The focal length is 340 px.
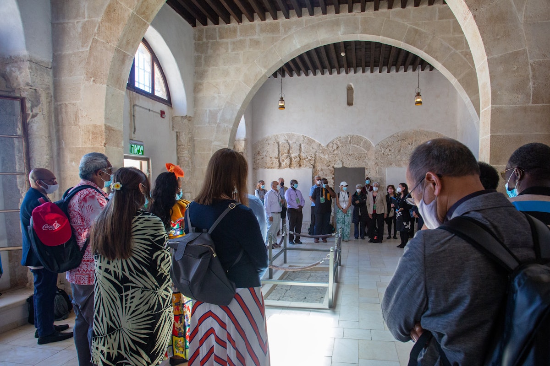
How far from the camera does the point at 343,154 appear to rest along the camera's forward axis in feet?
35.5

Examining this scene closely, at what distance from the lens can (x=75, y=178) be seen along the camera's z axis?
12.7 feet

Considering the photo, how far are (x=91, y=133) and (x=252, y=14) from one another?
183 inches

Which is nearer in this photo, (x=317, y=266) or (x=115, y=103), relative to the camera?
(x=115, y=103)

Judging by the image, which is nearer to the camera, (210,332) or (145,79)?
(210,332)

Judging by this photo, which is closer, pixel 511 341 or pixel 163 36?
pixel 511 341

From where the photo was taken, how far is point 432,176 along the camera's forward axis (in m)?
1.05

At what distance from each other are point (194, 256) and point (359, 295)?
358 cm

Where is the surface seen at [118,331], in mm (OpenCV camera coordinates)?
(-886, 842, 1931)

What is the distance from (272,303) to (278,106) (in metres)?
7.44

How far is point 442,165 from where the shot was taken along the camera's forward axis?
1.04 metres

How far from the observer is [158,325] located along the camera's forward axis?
207 cm

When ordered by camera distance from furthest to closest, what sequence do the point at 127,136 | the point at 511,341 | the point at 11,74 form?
the point at 127,136
the point at 11,74
the point at 511,341

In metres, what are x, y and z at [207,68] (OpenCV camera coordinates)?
(-1.45, -2.47, 7.37)

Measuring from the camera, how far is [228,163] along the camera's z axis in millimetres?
1812

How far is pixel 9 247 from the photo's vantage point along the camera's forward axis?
148 inches

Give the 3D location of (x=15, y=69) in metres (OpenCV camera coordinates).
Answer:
(-2.81, -1.23, 3.70)

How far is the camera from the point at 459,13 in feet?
10.7

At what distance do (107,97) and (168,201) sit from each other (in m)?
1.82

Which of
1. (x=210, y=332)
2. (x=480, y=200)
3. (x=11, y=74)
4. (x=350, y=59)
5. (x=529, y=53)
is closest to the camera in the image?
(x=480, y=200)

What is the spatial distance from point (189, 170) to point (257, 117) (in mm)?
4836

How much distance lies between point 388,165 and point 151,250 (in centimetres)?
955

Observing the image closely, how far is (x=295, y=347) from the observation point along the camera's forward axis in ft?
10.5
